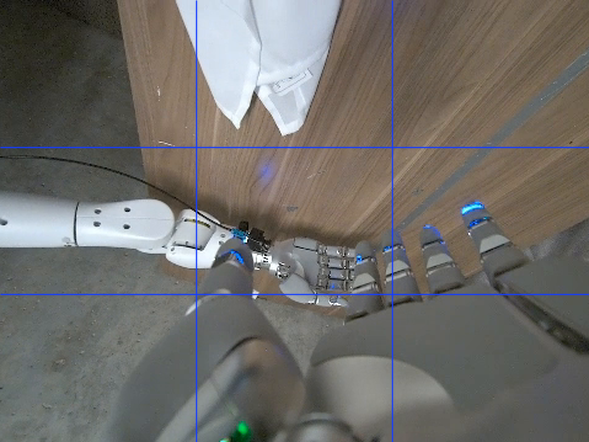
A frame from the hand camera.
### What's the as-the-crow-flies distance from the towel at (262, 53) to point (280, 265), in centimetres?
30.8 cm

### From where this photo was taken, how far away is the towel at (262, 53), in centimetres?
30.0 cm

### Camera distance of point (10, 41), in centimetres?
112.6 cm

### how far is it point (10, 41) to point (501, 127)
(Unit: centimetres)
155.4 cm

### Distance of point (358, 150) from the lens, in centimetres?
40.5 cm

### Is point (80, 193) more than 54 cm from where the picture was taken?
yes

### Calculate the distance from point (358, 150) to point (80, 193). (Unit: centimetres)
95.7 cm

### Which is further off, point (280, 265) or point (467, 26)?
point (280, 265)

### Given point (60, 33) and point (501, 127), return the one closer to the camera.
point (501, 127)

